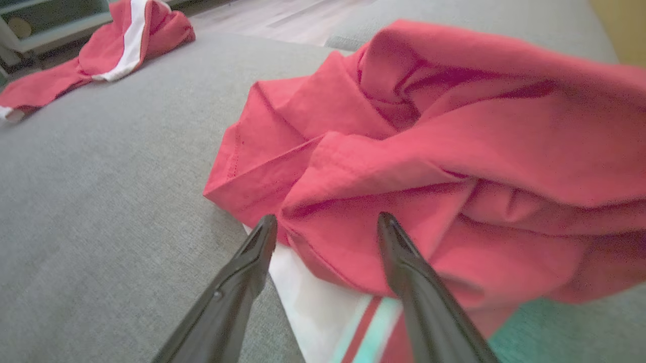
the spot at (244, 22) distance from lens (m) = 1.721
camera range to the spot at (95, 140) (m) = 0.232
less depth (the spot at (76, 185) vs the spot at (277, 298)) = spot at (277, 298)
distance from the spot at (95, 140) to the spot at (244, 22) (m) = 1.945
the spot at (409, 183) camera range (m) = 0.094
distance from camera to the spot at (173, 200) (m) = 0.176
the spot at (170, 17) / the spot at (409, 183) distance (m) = 0.486
